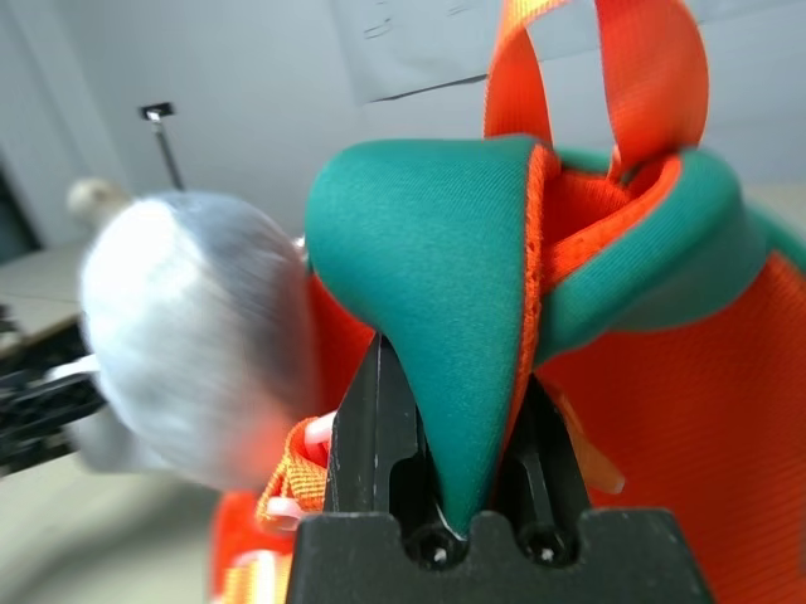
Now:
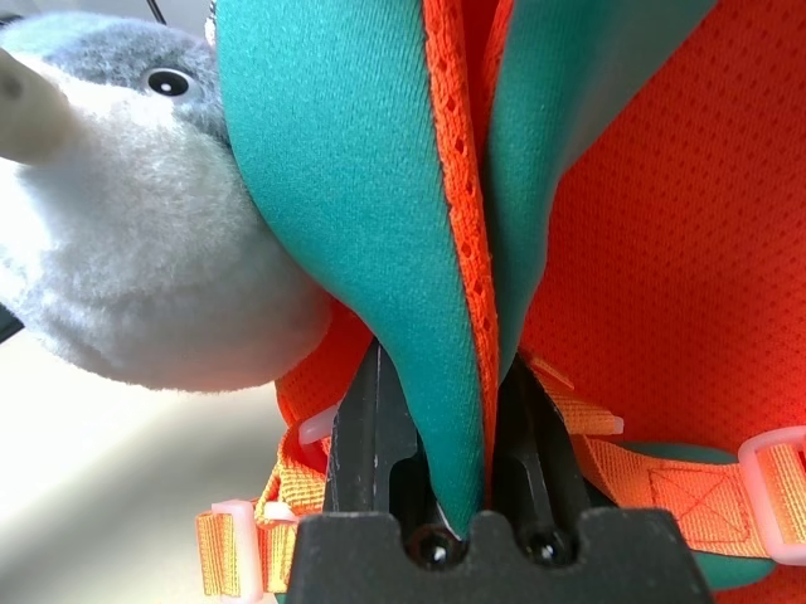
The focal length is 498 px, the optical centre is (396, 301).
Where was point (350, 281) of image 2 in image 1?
moved
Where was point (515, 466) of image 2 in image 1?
on the gripper
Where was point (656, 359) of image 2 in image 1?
out of view
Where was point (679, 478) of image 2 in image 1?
out of view
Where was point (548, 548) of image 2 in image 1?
on the gripper
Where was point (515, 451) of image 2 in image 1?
on the gripper
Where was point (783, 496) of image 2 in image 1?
out of view
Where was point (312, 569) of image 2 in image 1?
on the gripper
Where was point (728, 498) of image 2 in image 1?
out of view
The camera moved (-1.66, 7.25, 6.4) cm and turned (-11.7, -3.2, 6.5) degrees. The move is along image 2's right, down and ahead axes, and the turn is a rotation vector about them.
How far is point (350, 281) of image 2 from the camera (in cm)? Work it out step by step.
Same point in image 1: it moved, so can't triangulate
Depth by eye ≈ 7.6 cm
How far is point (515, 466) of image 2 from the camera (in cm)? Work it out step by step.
Same point in image 1: it moves with the camera, so can't triangulate
Depth by eye ≈ 7.6 cm
